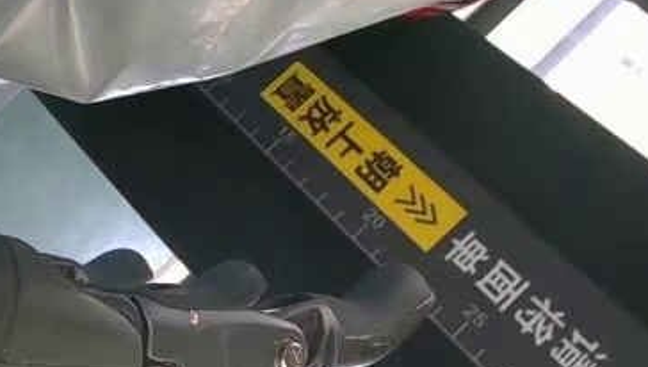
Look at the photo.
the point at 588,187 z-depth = 0.282 metres
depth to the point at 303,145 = 0.304 metres
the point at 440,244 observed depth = 0.284 metres
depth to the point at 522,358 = 0.269 metres
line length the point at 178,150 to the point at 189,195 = 0.020 metres
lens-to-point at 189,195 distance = 0.305 metres
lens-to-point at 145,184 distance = 0.310 metres
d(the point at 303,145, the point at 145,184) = 0.067 metres
